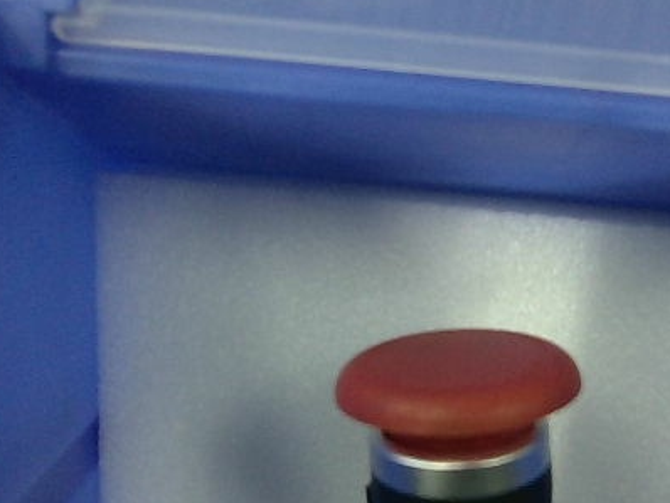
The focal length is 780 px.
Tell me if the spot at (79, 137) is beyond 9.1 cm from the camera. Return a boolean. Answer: true
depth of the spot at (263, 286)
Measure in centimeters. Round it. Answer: 16 cm
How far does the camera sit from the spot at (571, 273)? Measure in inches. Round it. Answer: 6 in
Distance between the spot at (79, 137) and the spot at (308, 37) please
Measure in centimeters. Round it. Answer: 5 cm
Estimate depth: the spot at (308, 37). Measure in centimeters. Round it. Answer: 12 cm
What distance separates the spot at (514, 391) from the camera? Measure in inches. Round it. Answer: 5 in
